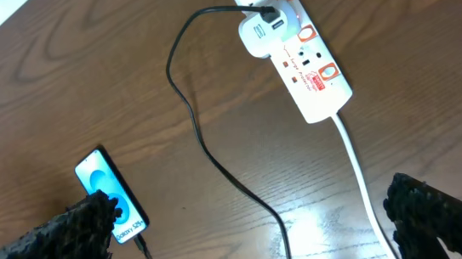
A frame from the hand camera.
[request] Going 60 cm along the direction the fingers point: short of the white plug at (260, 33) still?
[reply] Nope
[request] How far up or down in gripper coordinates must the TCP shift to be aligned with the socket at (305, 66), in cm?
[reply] 2.4 cm down
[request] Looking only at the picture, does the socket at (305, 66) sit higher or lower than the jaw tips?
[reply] Higher
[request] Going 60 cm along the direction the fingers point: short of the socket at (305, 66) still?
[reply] Nope
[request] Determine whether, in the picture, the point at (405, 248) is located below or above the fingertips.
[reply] Below
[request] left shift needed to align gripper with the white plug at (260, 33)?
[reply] Nope
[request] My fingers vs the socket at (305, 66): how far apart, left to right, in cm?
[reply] 7.9 cm to the right
